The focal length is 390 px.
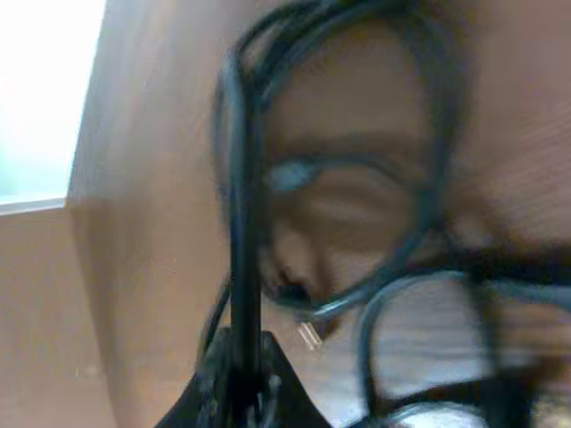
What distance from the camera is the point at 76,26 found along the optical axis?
0.44 meters

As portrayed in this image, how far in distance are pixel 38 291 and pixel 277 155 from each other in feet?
2.70

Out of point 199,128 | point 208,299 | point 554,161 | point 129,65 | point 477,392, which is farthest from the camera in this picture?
point 129,65

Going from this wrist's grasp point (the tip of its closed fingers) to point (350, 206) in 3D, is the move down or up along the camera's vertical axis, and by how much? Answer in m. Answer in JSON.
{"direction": "up", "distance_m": 0.038}

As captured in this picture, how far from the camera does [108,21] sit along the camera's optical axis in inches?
16.57

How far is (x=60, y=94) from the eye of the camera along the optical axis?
21.59 inches

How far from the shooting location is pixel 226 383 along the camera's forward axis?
0.220 feet

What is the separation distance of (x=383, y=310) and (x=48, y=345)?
0.85 metres

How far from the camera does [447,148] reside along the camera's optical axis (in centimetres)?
13.5

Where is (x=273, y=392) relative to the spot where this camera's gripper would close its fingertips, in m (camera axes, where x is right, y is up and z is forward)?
(0.007, 0.005, -0.031)

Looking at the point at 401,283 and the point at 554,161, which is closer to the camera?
the point at 554,161

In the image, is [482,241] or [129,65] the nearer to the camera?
[482,241]

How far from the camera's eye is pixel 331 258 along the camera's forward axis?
0.19 meters

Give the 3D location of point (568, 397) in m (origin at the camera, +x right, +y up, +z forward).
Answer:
(0.081, -0.053, 0.119)

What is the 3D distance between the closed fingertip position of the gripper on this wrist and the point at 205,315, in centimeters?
24.1

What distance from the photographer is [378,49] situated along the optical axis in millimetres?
150

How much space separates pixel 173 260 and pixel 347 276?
0.754ft

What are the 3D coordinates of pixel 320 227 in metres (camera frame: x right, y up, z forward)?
(0.017, -0.007, 0.191)

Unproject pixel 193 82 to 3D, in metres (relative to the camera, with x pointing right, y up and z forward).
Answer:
(-0.068, 0.096, 0.277)

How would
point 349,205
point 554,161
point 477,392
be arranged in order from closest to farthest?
point 554,161, point 477,392, point 349,205

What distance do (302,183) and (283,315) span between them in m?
0.08

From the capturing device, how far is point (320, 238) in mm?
192

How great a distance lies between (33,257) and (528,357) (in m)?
0.94

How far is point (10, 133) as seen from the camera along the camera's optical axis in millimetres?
595

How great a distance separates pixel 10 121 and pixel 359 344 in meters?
0.64

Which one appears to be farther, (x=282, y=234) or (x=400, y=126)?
(x=282, y=234)

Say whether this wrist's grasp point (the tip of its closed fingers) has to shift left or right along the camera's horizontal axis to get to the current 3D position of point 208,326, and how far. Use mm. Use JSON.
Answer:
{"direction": "left", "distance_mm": 55}
